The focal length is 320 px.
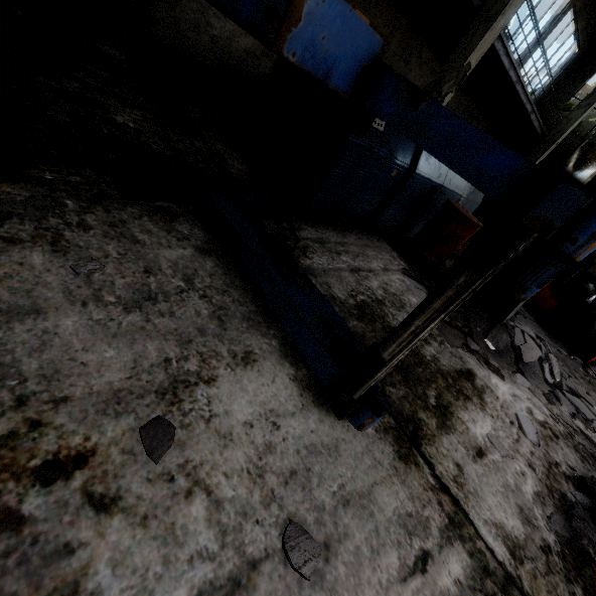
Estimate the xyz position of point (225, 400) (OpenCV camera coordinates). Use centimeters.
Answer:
(-39, 56, 173)

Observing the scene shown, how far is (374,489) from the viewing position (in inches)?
71.7

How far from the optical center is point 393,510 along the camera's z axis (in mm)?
1789

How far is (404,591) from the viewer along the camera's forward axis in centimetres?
151

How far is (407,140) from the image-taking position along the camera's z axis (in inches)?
168

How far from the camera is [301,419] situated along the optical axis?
1.90 m

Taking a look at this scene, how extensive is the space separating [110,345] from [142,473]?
647mm

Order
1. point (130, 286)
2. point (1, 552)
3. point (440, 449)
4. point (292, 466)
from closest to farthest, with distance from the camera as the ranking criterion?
1. point (1, 552)
2. point (292, 466)
3. point (130, 286)
4. point (440, 449)

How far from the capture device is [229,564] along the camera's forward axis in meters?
1.24

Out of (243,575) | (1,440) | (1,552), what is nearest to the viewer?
(1,552)

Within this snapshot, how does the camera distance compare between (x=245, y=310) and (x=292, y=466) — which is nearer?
(x=292, y=466)

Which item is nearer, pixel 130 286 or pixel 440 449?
pixel 130 286

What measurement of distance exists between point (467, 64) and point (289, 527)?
9726mm

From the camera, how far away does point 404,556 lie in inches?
64.3

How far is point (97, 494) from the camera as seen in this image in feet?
3.88

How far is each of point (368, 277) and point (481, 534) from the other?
2.57 meters

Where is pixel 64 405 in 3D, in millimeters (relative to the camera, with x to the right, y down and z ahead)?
(-970, 448, 1331)

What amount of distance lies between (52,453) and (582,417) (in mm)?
5811

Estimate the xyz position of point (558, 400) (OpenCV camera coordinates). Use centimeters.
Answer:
(350, 138, 430)

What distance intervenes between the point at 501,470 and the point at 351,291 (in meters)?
1.99

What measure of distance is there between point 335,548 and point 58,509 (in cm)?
117

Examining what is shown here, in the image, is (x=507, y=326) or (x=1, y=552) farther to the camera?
(x=507, y=326)

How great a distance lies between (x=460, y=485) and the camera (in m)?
2.21
